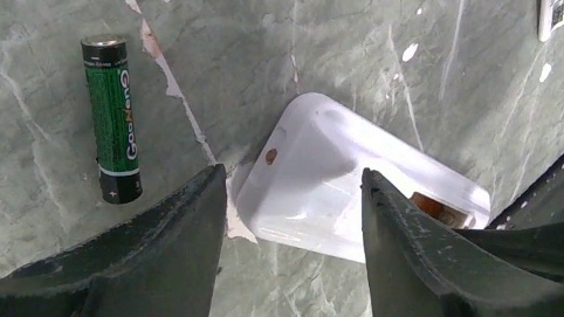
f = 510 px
I'd like the distance from the camera to the slim dark battery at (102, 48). Answer: 0.114 m
Lateral offset direction of the slim dark battery relative to the TCP: left or right? Answer: Left
